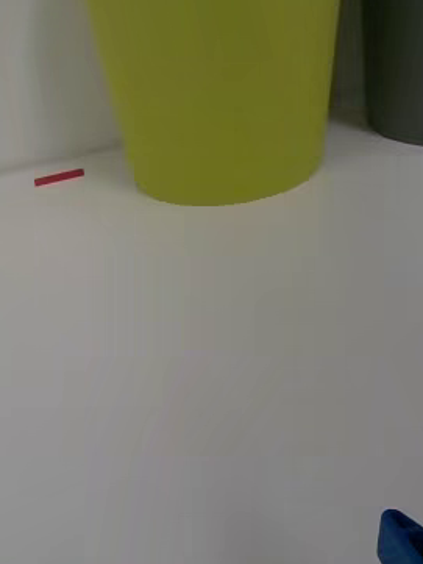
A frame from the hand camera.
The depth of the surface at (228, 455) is 0.267 m.
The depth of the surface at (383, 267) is 0.379 m.
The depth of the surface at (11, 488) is 0.261 m.
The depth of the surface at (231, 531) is 0.232 m.
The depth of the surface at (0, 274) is 0.430 m.
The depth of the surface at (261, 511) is 0.239 m.
